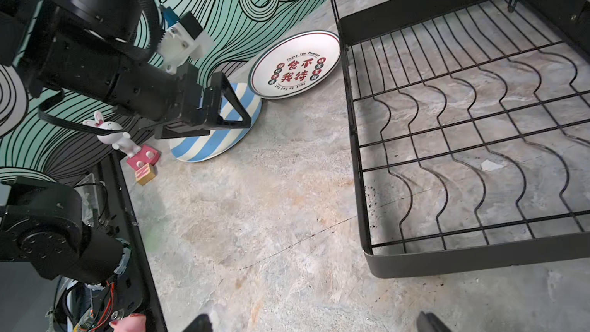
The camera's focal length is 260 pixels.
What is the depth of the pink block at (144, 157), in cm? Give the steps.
Actual size: about 5.5 cm
Edges: (133, 168), (154, 149)
Apparent size = sqrt((154 - 133)^2 + (168 - 149)^2) = 28 px
Depth = focal length * actual size / apparent size = 260 * 5.5 / 28 = 51.1 cm
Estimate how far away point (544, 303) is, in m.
0.21
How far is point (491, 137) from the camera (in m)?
0.30
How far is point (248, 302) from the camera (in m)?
0.30
